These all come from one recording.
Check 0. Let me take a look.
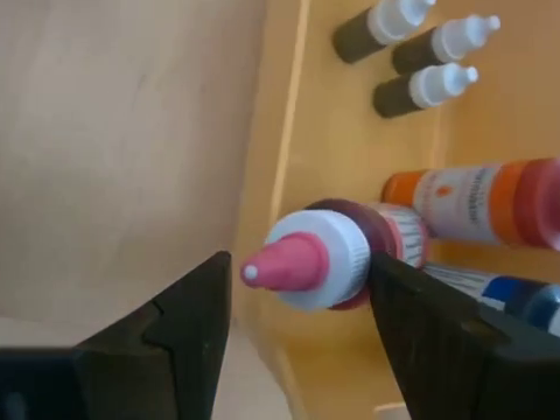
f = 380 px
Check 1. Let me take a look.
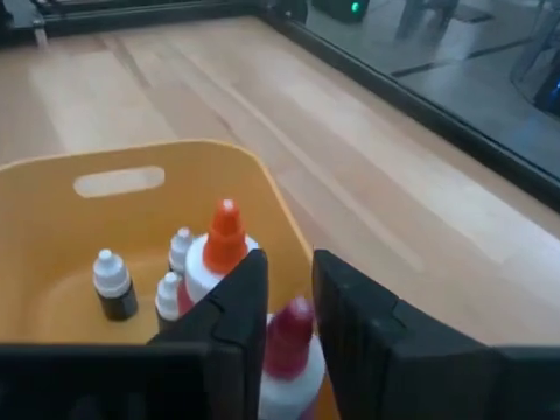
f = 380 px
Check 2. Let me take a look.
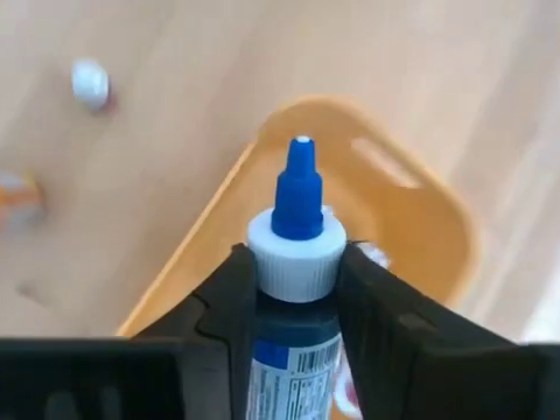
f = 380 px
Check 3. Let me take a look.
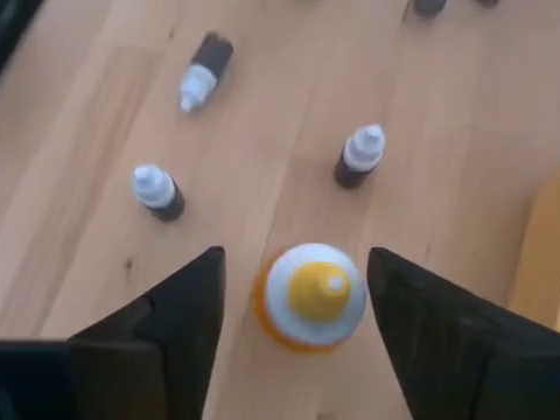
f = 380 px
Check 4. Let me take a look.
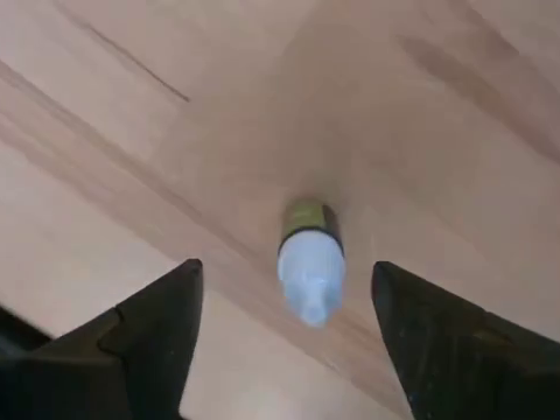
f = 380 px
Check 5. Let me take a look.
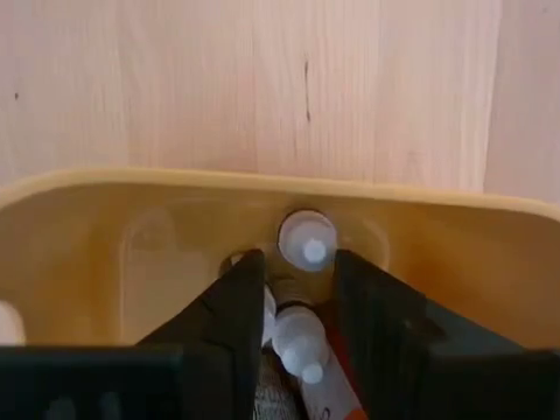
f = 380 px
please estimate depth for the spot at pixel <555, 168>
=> ~16.7 centimetres.
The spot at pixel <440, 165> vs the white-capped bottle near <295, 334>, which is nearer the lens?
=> The white-capped bottle near <295, 334>.
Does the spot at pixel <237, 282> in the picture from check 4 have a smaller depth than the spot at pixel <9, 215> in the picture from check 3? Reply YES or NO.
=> YES.
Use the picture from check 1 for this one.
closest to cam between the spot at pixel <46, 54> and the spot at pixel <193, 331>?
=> The spot at pixel <193, 331>.
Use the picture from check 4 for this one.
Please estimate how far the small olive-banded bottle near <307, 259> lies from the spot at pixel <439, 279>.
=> ~6.6 centimetres.
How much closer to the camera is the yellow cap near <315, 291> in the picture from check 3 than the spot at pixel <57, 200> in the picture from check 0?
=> 3.7 centimetres.
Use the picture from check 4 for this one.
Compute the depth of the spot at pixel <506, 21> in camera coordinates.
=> ~10.4 centimetres.
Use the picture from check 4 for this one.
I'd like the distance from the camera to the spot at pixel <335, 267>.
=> ~10.1 centimetres.
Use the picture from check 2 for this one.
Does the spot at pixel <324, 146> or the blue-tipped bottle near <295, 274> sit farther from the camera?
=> The spot at pixel <324, 146>.
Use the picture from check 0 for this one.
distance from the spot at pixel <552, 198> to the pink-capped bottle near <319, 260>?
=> ~8.2 centimetres.
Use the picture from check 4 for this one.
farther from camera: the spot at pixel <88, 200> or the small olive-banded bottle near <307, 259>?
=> The spot at pixel <88, 200>.
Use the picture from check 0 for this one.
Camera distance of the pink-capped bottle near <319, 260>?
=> ~9.4 centimetres.
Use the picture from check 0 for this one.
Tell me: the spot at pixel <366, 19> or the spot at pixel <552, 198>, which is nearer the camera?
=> The spot at pixel <552, 198>.
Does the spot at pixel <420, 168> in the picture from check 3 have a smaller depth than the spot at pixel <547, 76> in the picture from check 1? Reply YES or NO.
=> YES.
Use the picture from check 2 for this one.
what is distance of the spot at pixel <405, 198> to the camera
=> ~24.8 centimetres.
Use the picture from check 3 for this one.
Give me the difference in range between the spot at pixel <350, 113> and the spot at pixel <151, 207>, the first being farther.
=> ~4.9 centimetres.
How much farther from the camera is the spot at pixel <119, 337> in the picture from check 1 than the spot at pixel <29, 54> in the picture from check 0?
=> 7.4 centimetres.
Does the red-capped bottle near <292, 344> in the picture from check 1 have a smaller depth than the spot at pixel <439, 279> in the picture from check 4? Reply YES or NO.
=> YES.
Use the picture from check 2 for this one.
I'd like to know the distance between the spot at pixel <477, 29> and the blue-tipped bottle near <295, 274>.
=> ~30.9 centimetres.
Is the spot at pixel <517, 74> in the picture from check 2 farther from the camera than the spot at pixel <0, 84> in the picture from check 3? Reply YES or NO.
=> YES.
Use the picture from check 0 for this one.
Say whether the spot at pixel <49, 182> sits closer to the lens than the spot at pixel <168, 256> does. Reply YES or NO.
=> YES.
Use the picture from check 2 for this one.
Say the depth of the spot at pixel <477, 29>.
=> ~31.1 centimetres.
